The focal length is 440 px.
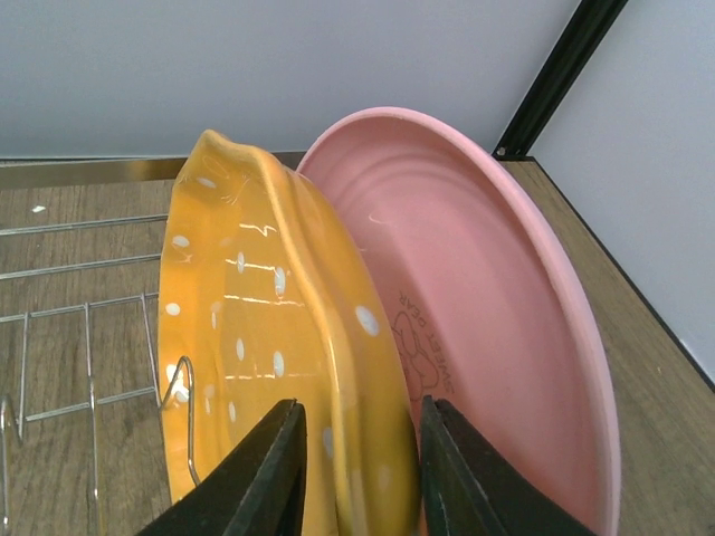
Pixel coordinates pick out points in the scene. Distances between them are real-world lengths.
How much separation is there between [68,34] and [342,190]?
29.6 cm

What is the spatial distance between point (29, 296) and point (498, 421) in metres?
0.287

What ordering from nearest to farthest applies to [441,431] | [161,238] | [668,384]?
[441,431]
[161,238]
[668,384]

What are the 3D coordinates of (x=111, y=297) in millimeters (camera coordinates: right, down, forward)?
(-160, 19, 283)

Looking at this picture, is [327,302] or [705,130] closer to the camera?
[327,302]

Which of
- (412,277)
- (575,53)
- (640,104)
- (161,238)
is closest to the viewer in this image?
(412,277)

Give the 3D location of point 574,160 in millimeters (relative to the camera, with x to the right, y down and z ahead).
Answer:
(255, -125, 503)

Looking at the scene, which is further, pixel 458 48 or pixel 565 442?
pixel 458 48

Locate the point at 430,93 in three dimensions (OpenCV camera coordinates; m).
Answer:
(0.083, -0.192, 0.478)

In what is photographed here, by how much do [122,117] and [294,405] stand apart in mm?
402

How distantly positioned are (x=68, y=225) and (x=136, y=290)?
0.244ft

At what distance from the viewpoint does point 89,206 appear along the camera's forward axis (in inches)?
12.79

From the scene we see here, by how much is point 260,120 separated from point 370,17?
14.2 cm

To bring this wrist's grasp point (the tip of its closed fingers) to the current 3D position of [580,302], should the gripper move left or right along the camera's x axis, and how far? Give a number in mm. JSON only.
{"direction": "right", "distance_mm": 50}

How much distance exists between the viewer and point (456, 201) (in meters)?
0.144

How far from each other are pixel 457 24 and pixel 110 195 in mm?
353

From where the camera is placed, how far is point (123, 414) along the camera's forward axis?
0.242m

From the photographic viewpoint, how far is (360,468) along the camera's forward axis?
79mm

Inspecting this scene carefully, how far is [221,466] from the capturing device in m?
0.065

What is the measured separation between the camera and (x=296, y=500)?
84 millimetres

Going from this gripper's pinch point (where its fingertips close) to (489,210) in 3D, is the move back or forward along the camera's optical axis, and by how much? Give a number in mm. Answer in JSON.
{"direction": "forward", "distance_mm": 34}

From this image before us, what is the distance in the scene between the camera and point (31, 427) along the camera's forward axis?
0.747 ft

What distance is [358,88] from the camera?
0.446 metres

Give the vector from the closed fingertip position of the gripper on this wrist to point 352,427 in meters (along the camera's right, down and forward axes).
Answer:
(-0.002, -0.006, -0.016)

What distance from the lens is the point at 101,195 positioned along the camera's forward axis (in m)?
0.333

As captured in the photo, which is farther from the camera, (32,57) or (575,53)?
(575,53)

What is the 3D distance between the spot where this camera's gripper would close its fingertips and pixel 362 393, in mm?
16
